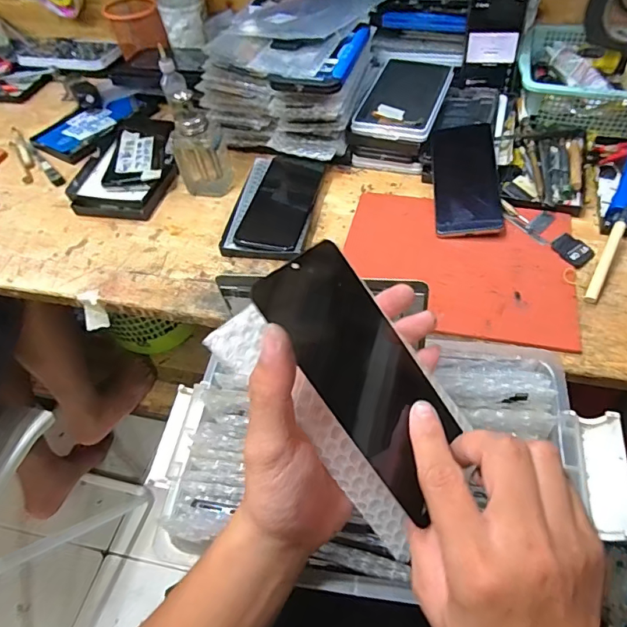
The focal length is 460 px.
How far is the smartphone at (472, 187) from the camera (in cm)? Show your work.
Edge pixels: (463, 125), (472, 236)
Physical span parallel to the image plane: about 13.4 cm
Span in the image = sqrt((472 - 463)^2 + (236 - 125)^2) = 111 px
Distance = focal length * physical span / span in the image = 460 * 13.4 / 111 = 55.5 cm
